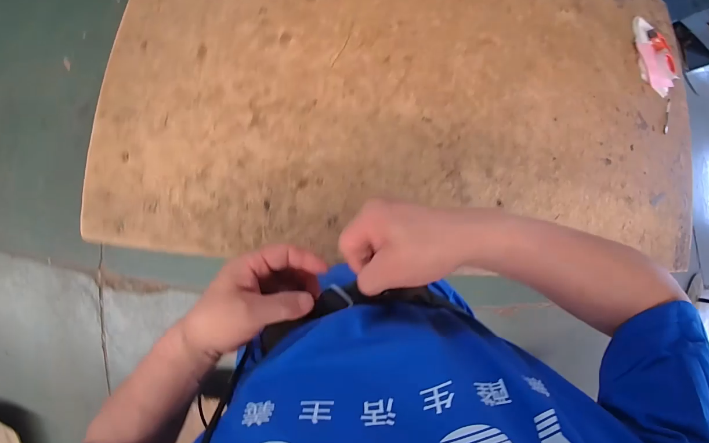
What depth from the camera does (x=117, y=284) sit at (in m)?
1.156

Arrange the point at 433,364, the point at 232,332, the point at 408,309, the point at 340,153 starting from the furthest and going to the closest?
the point at 340,153 → the point at 408,309 → the point at 232,332 → the point at 433,364

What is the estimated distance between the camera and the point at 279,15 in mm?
542

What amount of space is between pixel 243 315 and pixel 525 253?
9.00 inches

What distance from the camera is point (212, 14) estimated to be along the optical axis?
0.519m

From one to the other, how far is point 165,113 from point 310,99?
24.5cm

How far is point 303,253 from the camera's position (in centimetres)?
32.0

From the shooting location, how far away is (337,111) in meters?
0.564

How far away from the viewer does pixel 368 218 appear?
285mm

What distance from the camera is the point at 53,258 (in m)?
1.107

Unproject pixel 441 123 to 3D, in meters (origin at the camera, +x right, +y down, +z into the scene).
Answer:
(0.155, -0.171, 0.600)

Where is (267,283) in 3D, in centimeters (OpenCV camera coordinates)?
(-8.3, 6.0, 33.0)

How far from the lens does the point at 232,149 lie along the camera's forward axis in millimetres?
532

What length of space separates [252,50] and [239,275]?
41.9 cm

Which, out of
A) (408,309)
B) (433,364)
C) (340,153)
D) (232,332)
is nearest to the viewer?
(433,364)

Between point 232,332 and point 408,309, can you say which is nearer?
point 232,332

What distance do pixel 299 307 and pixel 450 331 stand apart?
0.422ft

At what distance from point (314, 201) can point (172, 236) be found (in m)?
0.237

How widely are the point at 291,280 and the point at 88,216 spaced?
42.3 centimetres

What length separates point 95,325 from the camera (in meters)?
1.143

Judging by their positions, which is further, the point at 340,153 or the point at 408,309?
the point at 340,153

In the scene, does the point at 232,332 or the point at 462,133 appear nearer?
the point at 232,332

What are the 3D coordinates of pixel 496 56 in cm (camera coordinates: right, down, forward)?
(28.9, -32.6, 62.0)
